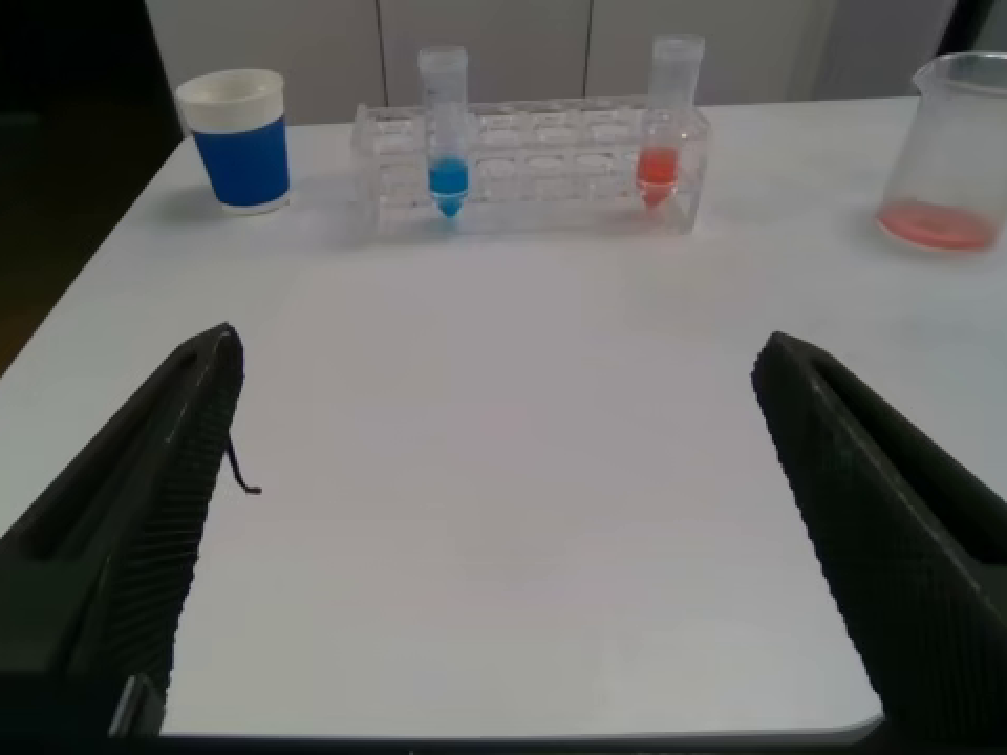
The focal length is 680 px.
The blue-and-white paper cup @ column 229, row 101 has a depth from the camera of 47.0 centimeters.
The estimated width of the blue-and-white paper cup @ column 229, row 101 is 6.2 centimeters.
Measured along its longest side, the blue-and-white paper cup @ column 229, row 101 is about 10.5 centimeters.
